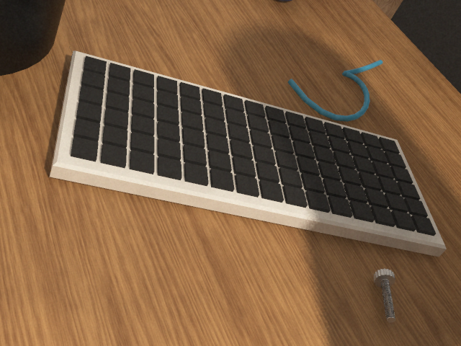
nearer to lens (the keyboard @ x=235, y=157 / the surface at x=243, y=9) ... the keyboard @ x=235, y=157
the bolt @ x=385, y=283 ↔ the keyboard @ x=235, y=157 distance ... 5.4 inches
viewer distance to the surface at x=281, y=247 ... 16.1 inches
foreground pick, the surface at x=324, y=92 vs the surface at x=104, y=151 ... the surface at x=104, y=151
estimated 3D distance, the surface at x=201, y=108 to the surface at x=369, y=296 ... 7.4 inches
